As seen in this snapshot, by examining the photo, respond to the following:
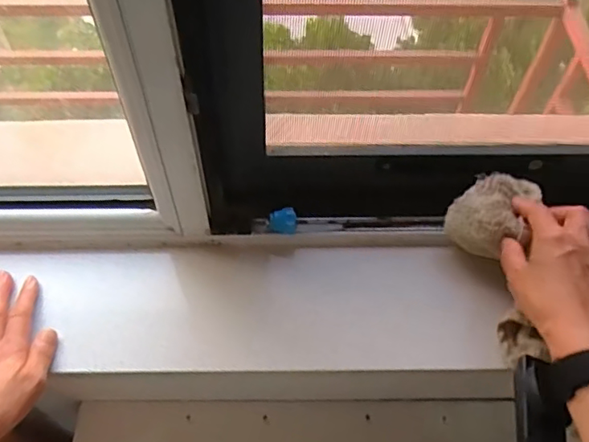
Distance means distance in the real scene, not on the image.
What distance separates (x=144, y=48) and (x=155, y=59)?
11 mm

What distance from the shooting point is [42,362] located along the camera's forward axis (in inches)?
18.56

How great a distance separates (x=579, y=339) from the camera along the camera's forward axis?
39.8 centimetres

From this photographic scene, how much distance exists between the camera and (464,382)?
0.663 meters

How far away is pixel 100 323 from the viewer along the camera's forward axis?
0.520 metres

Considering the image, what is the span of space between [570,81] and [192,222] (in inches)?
41.04

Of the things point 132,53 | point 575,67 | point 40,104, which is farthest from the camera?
point 40,104

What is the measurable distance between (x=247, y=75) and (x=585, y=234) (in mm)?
314

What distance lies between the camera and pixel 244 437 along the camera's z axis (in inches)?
26.37

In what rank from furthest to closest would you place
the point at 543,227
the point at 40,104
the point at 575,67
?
the point at 40,104
the point at 575,67
the point at 543,227

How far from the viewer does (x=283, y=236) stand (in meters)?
0.551

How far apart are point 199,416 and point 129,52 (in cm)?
46.9

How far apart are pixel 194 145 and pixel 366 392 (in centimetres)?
40.3

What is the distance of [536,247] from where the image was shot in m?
0.459

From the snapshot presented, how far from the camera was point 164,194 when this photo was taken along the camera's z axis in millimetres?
500

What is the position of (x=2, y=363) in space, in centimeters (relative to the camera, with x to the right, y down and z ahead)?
(-24.0, 11.7, 45.0)

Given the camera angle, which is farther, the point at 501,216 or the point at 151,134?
the point at 501,216

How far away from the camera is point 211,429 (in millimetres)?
670

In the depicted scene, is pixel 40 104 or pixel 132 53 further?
pixel 40 104

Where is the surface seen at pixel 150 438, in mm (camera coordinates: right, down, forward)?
(-171, 259, 653)

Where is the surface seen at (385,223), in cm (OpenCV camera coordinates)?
(9.4, 0.2, 57.2)

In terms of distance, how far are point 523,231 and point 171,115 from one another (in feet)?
1.060

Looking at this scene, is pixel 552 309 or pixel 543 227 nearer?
pixel 552 309
